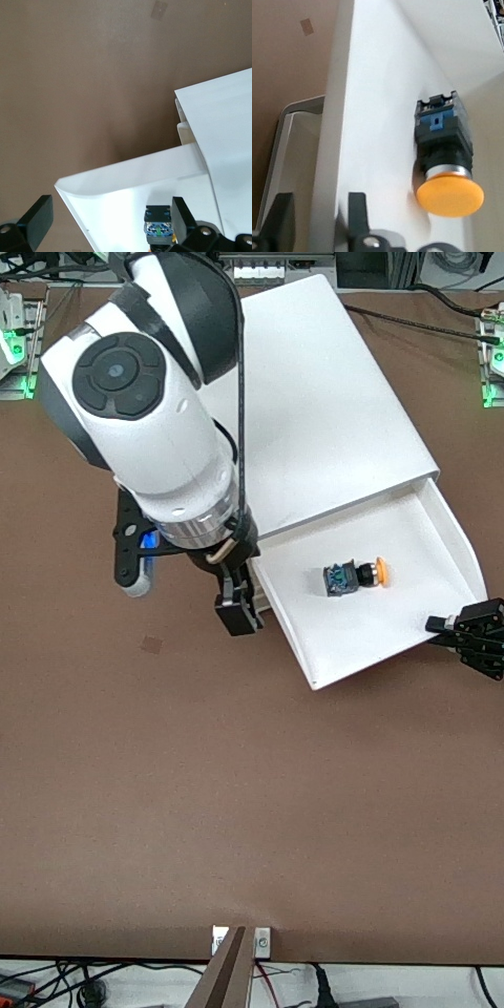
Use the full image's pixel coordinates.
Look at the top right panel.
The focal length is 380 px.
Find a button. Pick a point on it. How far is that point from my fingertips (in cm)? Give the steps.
Where the fingertips would meet: pixel (322, 214), depth: about 16.4 cm
Button: pixel (445, 156), depth: about 23.5 cm
Ahead = object depth - fingertip depth = 23.5 - 16.4 = 7.1 cm
Right of the fingertips: about 7.2 cm
Down from the fingertips: about -0.9 cm
Total distance = sqrt(ahead^2 + right^2 + down^2) = sqrt(7.1^2 + 7.2^2 + (-0.9)^2) = 10.2 cm
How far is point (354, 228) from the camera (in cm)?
13.1
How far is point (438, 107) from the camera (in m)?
0.267
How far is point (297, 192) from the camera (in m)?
0.422
